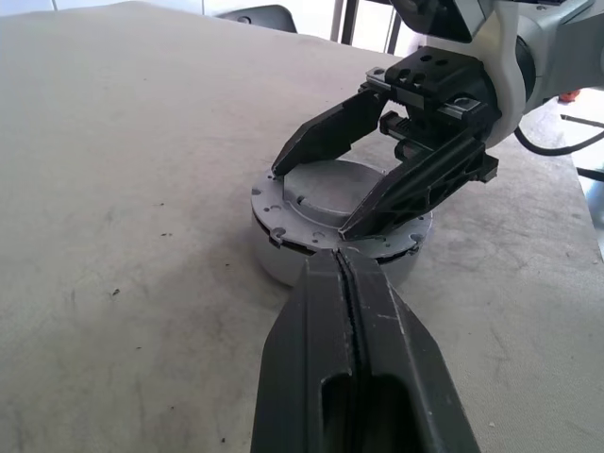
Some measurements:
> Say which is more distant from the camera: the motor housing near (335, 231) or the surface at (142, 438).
the motor housing near (335, 231)
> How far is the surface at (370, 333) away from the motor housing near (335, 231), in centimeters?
10.5 cm
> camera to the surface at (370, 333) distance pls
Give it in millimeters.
62 mm
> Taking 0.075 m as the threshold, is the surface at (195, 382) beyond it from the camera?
yes
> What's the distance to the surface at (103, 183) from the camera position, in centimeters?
22.8 cm
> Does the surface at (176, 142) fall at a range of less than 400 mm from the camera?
yes
